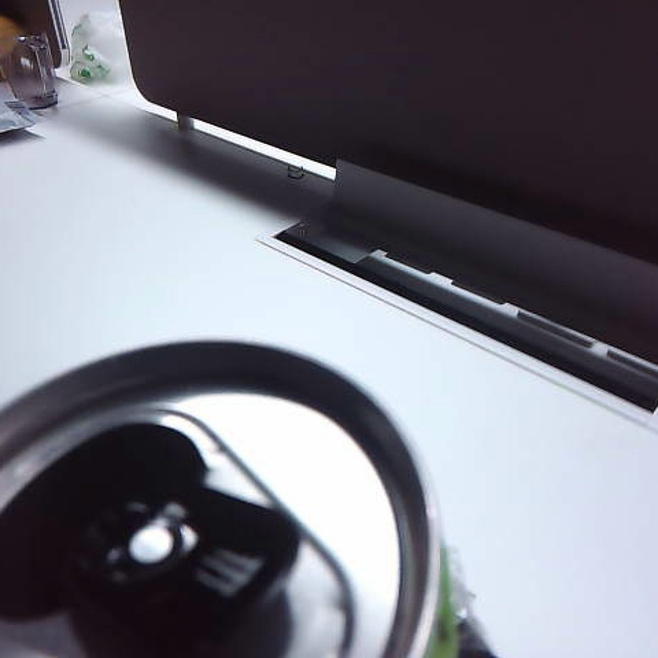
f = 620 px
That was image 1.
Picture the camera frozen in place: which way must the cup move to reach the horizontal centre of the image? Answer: right
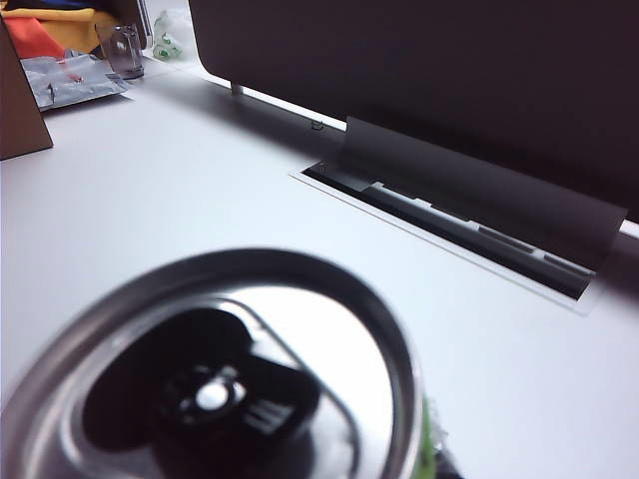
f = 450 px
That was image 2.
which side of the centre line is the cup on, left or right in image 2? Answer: left
